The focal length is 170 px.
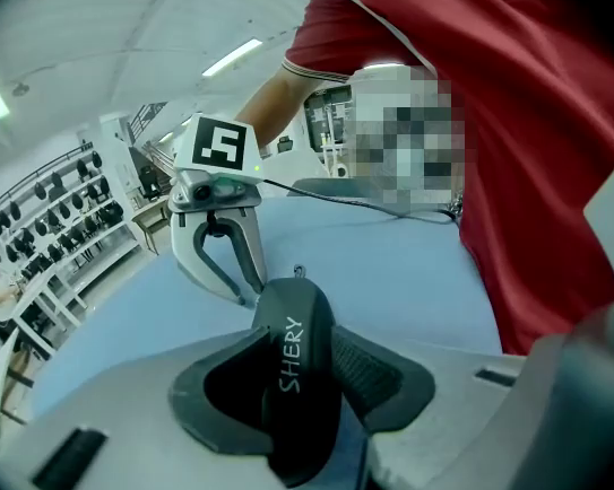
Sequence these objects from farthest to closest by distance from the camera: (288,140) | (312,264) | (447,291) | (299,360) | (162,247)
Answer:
(288,140)
(162,247)
(312,264)
(447,291)
(299,360)

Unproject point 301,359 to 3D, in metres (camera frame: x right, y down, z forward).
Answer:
(-0.003, 0.071, 0.093)

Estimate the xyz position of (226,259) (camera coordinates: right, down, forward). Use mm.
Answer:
(-148, 26, 297)

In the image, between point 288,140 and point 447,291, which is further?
point 288,140

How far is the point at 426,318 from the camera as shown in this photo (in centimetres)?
13.6

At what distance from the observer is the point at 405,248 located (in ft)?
0.805

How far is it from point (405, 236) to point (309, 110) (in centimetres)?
615.1

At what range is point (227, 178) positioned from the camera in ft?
0.541

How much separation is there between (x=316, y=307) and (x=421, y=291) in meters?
0.140

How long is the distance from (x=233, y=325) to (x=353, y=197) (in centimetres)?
41.8

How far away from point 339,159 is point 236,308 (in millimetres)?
3593

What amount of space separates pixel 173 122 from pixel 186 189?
6.389 m

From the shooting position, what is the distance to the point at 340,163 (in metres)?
3.183

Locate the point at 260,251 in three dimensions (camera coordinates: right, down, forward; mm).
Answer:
(-54, 7, 193)

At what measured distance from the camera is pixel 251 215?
0.193 meters

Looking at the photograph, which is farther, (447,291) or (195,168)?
(447,291)

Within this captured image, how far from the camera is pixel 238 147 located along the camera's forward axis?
0.158 metres

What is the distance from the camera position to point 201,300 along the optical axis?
216 mm

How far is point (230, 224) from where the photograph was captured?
17.8 cm

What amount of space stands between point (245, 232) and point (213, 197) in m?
0.052

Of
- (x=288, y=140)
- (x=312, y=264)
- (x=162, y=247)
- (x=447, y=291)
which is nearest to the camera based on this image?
(x=447, y=291)

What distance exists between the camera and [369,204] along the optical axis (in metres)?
0.391

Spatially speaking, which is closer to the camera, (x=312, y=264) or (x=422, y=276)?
(x=422, y=276)
